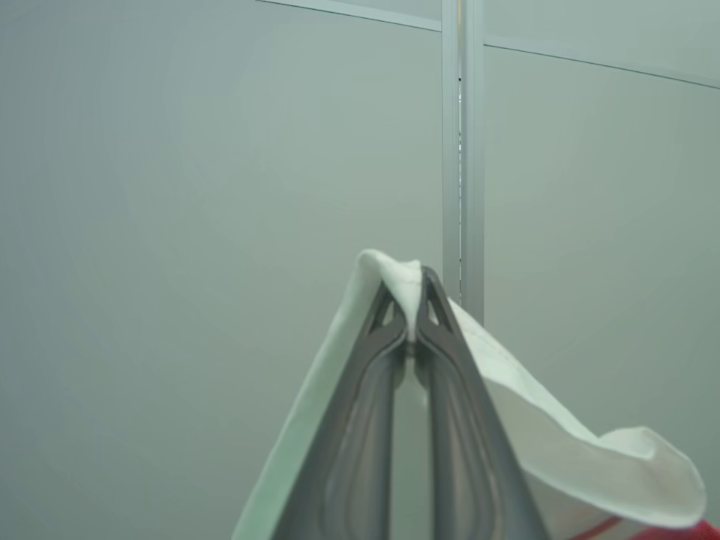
Q: Identify the one closer to the camera: the metal post seen at [461, 150] or the spot at pixel [53, 229].
A: the spot at pixel [53, 229]
Q: Is it the case that the spot at pixel [442, 81] is closer to the camera than the spot at pixel [100, 218]? (yes/no)
A: no
Q: Camera-to-spot at pixel [353, 64] range?
A: about 0.415m
Q: i need the depth for the spot at pixel [255, 386]
A: about 0.416m
